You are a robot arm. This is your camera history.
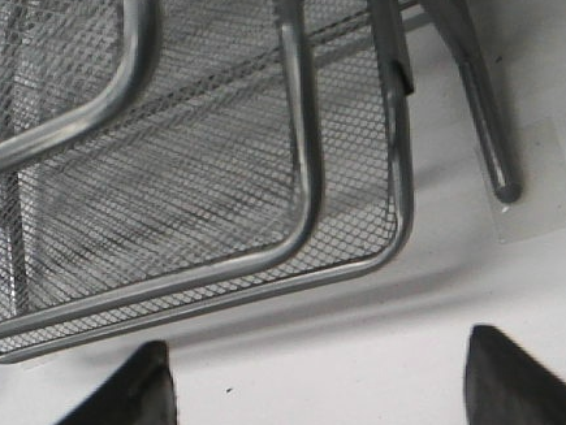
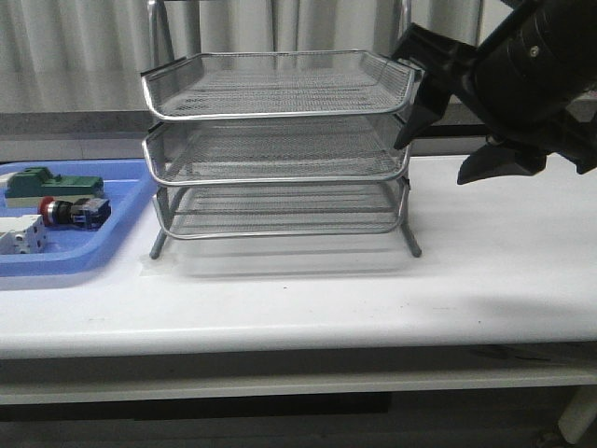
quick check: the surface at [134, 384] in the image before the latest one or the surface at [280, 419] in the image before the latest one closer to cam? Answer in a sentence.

Depth-wise, of the surface at [134, 384] in the image before the latest one and the surface at [280, 419] in the image before the latest one, the nearer is the surface at [134, 384] in the image before the latest one.

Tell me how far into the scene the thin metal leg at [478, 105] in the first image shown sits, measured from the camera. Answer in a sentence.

The camera sees the thin metal leg at [478, 105] in the first image shown at a depth of 9.7in.

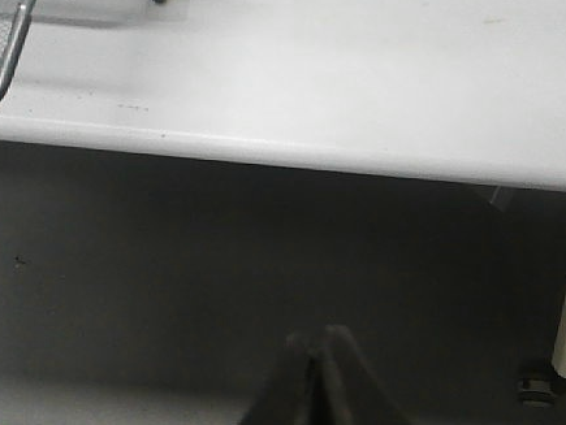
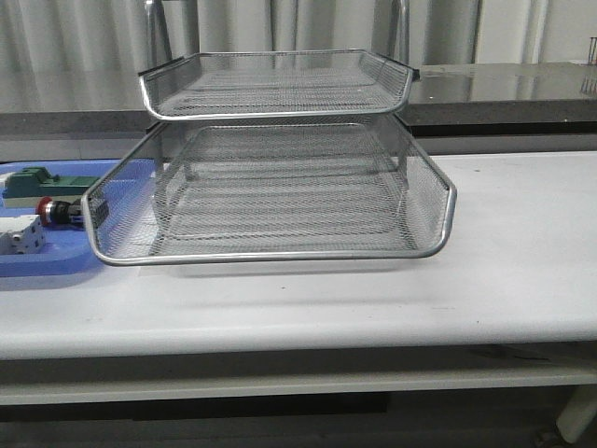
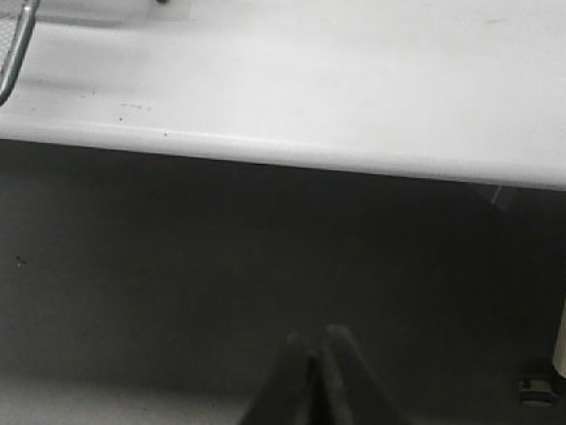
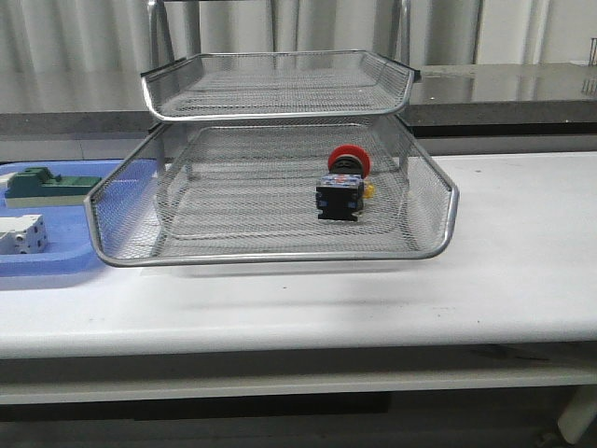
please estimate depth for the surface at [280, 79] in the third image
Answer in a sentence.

The surface at [280, 79] in the third image is at a depth of 17.5in.

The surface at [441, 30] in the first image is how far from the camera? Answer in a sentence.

The surface at [441, 30] in the first image lies at roughly 9.2in from the camera.

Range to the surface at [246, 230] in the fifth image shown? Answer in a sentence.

The distance between the lens and the surface at [246, 230] in the fifth image shown is 47.0in.

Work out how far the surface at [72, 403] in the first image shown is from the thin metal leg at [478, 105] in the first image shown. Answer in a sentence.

Measured in 3D, the distance from the surface at [72, 403] in the first image shown to the thin metal leg at [478, 105] in the first image shown is 10.3in.

